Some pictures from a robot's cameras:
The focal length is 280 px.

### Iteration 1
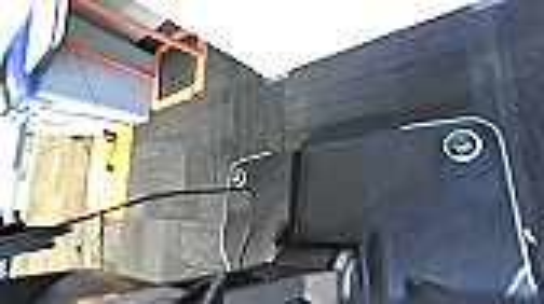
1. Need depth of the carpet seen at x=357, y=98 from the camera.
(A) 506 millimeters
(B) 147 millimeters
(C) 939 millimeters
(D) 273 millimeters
(C) 939 millimeters
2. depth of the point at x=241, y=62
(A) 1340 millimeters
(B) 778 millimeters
(A) 1340 millimeters
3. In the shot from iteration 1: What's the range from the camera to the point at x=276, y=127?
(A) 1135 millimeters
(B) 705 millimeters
(A) 1135 millimeters
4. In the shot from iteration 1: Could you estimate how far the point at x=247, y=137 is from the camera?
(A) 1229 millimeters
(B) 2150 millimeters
(A) 1229 millimeters

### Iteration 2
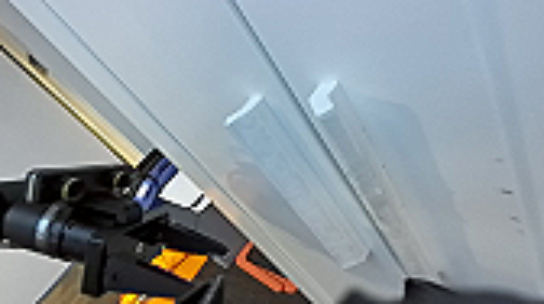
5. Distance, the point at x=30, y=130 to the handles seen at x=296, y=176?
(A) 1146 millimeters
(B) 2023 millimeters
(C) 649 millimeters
(B) 2023 millimeters
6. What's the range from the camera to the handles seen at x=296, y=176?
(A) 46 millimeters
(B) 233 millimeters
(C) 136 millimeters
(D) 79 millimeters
(B) 233 millimeters
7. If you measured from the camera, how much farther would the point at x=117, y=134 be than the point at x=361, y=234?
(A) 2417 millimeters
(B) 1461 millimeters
(B) 1461 millimeters

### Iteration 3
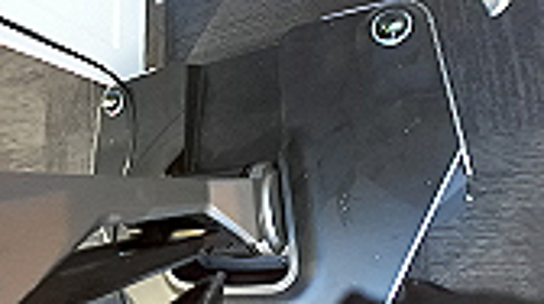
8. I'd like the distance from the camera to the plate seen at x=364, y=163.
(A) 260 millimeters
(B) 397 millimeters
(B) 397 millimeters
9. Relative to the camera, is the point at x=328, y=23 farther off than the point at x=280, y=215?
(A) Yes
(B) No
(A) Yes
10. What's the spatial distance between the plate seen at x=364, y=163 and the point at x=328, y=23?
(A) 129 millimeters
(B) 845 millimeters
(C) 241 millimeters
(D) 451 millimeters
(C) 241 millimeters
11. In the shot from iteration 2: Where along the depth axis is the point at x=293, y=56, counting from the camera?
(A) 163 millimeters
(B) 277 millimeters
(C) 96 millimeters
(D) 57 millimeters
(A) 163 millimeters
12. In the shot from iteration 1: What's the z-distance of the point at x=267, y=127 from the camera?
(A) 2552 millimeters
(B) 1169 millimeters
(B) 1169 millimeters
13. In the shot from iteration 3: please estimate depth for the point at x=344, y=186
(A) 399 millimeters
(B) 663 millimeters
(A) 399 millimeters
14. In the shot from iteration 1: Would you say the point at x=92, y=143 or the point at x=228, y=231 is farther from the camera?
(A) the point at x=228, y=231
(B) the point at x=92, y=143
(B) the point at x=92, y=143
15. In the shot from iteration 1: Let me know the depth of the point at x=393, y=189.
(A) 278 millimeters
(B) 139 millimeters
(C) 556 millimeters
(C) 556 millimeters
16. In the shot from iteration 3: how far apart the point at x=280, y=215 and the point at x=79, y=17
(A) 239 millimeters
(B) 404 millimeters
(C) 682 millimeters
(C) 682 millimeters
